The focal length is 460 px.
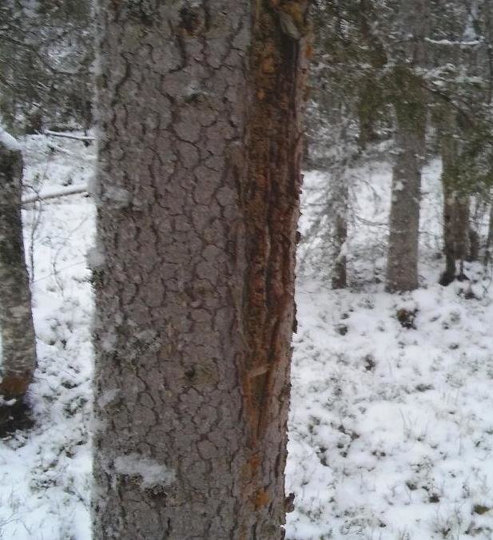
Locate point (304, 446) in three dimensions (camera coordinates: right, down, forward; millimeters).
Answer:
(660, 2002, 5172)

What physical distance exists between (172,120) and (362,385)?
588cm

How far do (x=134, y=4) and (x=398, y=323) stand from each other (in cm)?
762

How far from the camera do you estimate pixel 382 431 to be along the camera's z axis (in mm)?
5477

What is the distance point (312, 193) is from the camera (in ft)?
31.4

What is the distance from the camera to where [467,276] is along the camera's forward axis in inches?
359

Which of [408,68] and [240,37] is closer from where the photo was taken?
[240,37]

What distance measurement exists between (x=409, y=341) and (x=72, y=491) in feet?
18.0

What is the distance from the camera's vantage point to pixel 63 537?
12.4 ft

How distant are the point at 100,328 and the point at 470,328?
7.68 m

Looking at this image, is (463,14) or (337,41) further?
(463,14)

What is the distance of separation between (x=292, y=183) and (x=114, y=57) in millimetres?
566

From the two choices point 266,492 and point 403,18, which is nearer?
point 266,492

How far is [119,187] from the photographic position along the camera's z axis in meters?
1.22

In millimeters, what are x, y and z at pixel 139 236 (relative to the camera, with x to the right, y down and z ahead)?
(-289, -92, 1235)

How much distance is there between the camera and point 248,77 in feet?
3.79

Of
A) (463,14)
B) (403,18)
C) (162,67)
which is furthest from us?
(463,14)

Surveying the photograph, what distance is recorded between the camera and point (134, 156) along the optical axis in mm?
1188

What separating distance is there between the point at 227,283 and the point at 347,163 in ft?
24.4

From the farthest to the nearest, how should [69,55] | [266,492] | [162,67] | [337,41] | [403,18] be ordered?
[403,18], [69,55], [337,41], [266,492], [162,67]

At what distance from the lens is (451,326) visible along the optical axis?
7832 millimetres

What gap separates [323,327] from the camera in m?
7.95

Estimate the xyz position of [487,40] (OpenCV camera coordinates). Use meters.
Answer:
(4.28, -4.07, 8.10)
